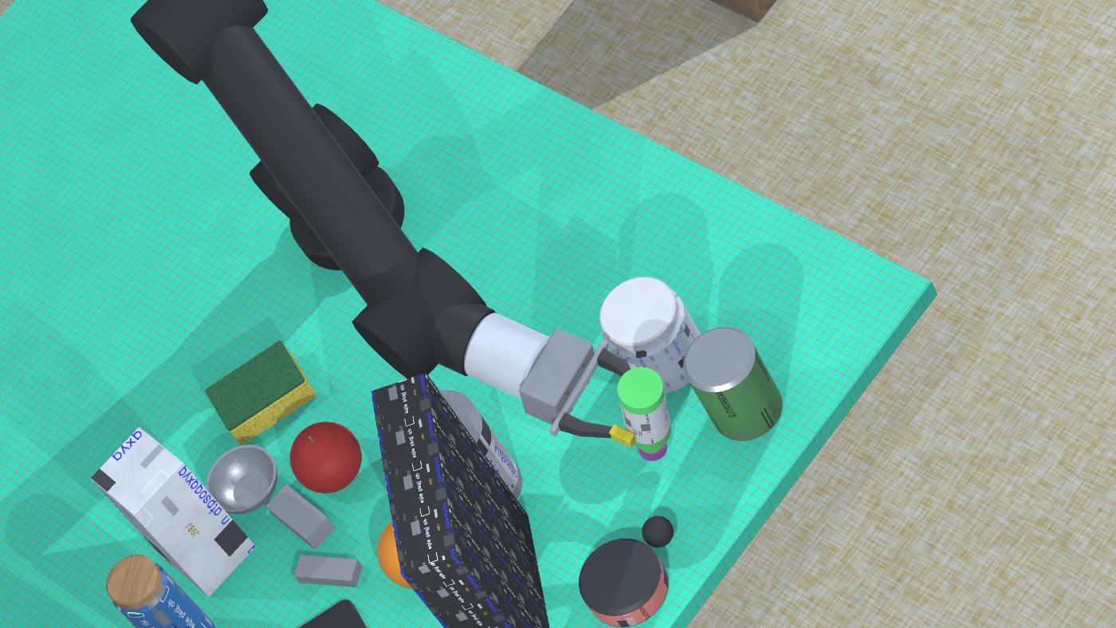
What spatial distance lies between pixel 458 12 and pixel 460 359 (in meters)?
1.65

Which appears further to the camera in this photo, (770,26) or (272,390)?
(770,26)

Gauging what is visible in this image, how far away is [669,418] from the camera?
3.36 metres

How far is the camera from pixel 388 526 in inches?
134.93

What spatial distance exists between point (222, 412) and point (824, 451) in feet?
3.45

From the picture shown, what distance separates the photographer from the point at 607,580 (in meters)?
3.35

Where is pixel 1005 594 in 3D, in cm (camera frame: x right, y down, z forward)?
(55.4, 34.8, 419.3)

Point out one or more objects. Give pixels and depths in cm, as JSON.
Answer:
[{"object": "jar", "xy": [152, 596], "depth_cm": 338.3}, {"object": "block", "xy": [328, 571], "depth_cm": 348.4}]

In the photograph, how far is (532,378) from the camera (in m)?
3.37

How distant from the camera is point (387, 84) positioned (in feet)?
12.51

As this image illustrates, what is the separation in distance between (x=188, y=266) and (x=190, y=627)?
495 mm

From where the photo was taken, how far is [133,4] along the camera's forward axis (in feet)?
13.14

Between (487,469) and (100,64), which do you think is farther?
(100,64)

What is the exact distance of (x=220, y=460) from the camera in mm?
3583

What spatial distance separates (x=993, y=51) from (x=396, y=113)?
3.757ft

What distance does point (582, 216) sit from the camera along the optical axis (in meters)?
3.63

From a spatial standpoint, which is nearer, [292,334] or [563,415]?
[563,415]

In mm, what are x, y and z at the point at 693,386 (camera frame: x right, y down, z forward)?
(134, 71, 3345)
